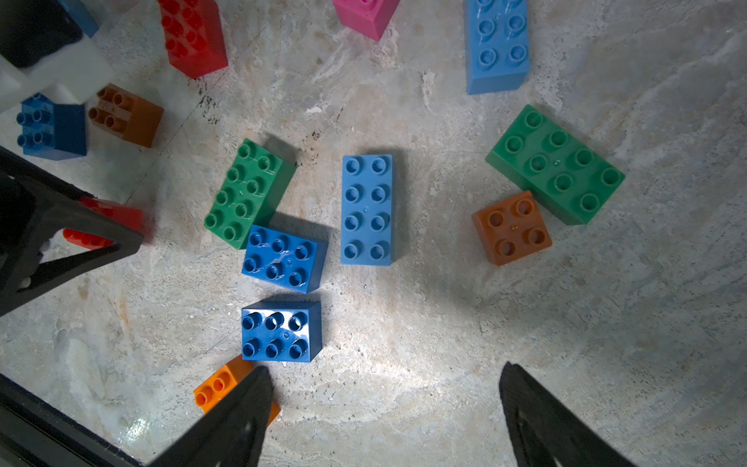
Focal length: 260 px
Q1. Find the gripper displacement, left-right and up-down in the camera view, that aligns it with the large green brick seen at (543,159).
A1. 90 mm to the right and 56 mm up

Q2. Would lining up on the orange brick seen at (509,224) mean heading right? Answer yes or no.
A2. yes

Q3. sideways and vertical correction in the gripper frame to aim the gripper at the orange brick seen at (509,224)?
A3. 75 mm to the right and 23 mm up

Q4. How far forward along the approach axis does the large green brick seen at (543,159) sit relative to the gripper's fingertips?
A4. 85 mm

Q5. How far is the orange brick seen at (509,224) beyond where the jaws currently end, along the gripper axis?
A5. 75 mm

